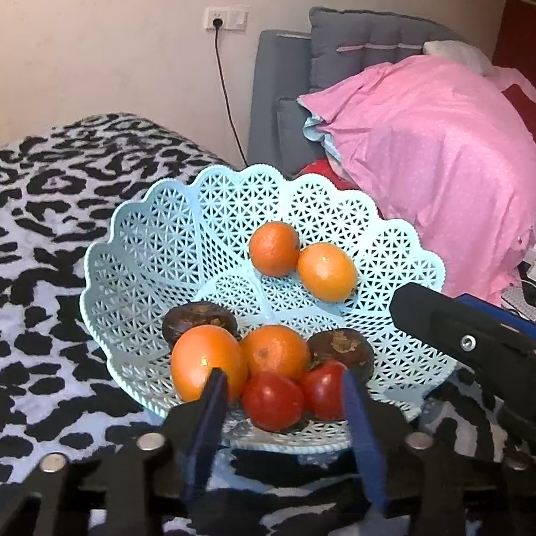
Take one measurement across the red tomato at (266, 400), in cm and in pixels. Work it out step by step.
True size ~ 2.8 cm
Edge pixels: (242, 393), (303, 412)
Apparent size = sqrt((303 - 242)**2 + (412 - 393)**2) = 64 px
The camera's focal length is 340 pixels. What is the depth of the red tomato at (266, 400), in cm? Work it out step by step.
Distance = focal length * true size / apparent size = 340 * 2.8 / 64 = 14.9 cm
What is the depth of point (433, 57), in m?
1.12
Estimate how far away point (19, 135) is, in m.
0.79
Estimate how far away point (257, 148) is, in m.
1.40
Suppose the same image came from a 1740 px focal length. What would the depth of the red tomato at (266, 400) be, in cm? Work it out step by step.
Distance = focal length * true size / apparent size = 1740 * 2.8 / 64 = 76.1 cm
